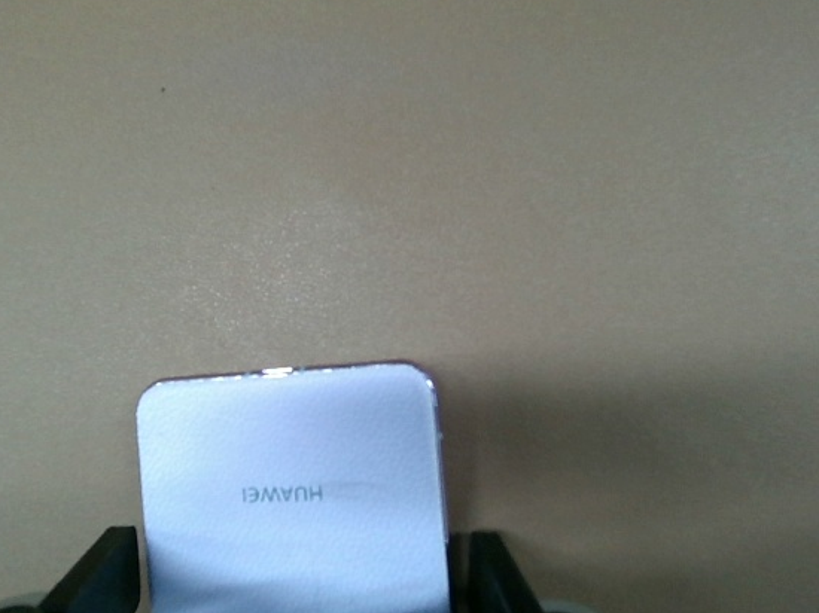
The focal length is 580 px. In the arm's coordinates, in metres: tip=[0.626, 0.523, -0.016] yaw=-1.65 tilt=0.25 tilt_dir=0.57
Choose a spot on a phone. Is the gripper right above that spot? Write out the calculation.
Phone: pixel (298, 531)
Going straight down, the gripper lands at: (308, 546)
Error right in the picture ~ 0.005 m
Error up in the picture ~ 0.012 m
Picture right, in the arm's axes = (cos(yaw), sin(yaw)) = (cos(-1.65), sin(-1.65)) = (-0.079, -0.997)
Picture up, in the arm's axes = (-sin(yaw), cos(yaw)) = (0.997, -0.079)
Move = error right * picture right + error up * picture up = 0.005 * (-0.079, -0.997) + 0.012 * (0.997, -0.079) = (0.012, -0.006) m
New position = tip + move = (0.626, 0.523) + (0.012, -0.006) = (0.638, 0.517) m
Distance to move = sqrt(0.012**2 + (-0.006)**2) = 0.013 m
Lined up (within 0.02 m)? 0.013 < 0.02, so yes
